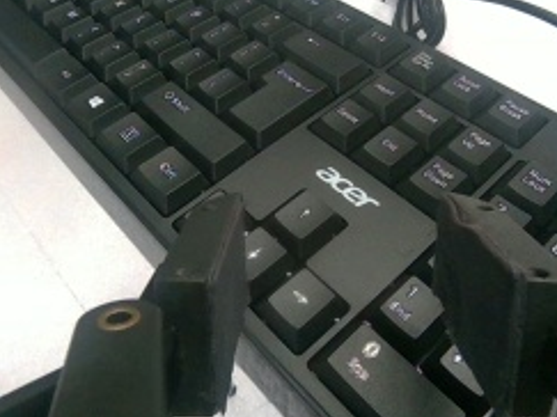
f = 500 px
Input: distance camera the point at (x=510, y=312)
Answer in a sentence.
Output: The distance from the camera to the point at (x=510, y=312) is 70 millimeters.
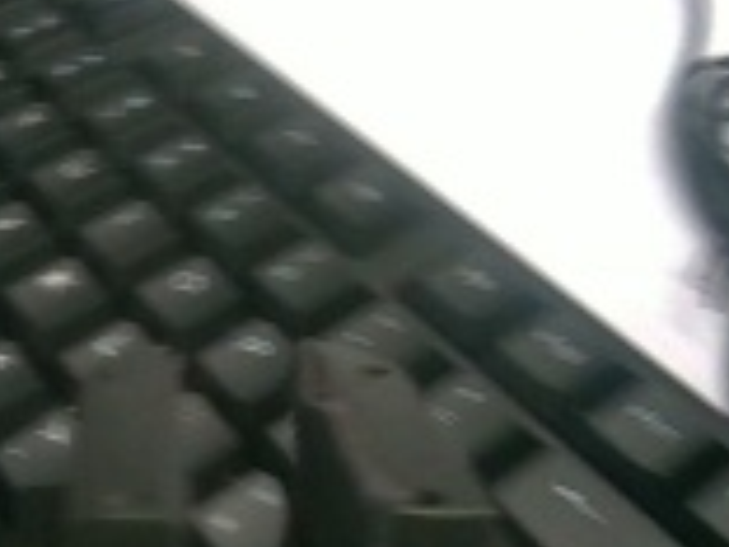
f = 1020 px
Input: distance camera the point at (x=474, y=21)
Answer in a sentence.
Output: The distance from the camera to the point at (x=474, y=21) is 286 millimeters.
